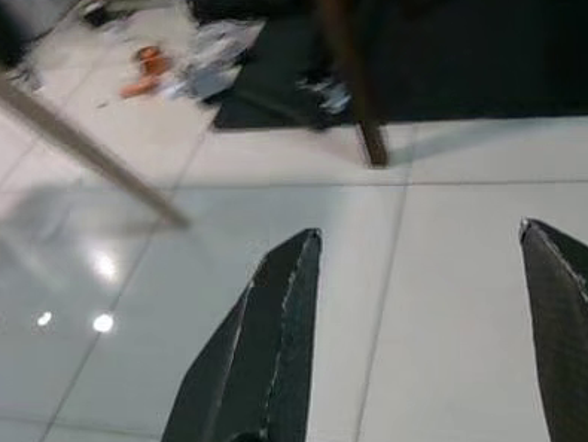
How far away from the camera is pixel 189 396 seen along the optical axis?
0.077 metres

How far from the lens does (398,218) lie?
44.70 inches

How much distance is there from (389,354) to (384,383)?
4.6 cm

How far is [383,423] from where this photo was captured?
35.76 inches

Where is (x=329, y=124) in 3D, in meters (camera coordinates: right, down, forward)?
(0.081, -0.217, 1.351)

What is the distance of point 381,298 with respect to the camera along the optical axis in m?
1.036

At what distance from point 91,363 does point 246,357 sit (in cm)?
114.6

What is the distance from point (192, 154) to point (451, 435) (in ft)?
2.845

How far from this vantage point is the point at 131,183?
3.848ft

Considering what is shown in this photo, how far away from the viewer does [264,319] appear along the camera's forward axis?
0.275 feet

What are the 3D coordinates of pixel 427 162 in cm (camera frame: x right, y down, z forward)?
(27.1, -11.7, 120.2)

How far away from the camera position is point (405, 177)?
1193mm

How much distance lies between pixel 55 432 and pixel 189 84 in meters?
0.859

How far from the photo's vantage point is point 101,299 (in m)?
1.234

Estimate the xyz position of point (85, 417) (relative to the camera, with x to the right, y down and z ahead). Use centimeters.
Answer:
(-33.8, 32.1, 107.5)

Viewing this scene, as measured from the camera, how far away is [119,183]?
1.156 meters

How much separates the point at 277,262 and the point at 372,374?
90.1 centimetres
